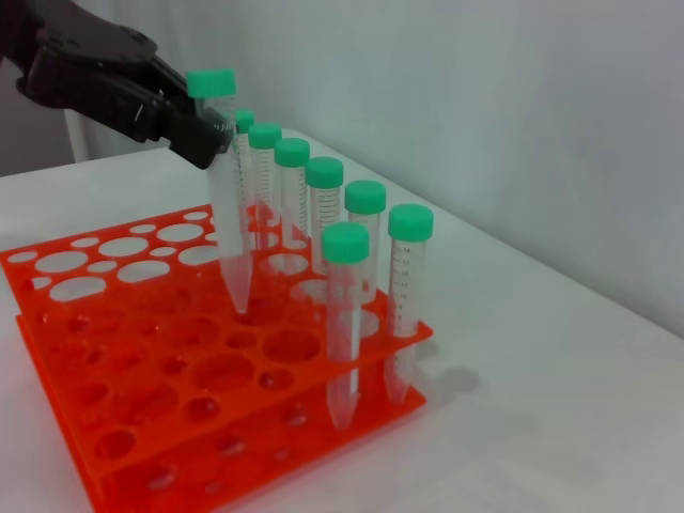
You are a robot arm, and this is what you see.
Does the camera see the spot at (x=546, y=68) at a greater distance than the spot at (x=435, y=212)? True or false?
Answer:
False.
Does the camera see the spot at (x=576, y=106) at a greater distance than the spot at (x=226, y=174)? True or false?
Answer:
True.
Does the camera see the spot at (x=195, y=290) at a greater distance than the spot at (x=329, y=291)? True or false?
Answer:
True.
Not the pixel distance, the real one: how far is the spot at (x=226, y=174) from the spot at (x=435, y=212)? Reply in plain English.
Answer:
The distance of the spot at (x=226, y=174) from the spot at (x=435, y=212) is about 31.4 cm.
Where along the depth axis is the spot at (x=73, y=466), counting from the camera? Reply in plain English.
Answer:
In this image, the depth of the spot at (x=73, y=466) is roughly 33.4 cm.
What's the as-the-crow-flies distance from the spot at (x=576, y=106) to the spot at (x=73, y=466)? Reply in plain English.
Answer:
The distance of the spot at (x=576, y=106) from the spot at (x=73, y=466) is about 39.8 cm.
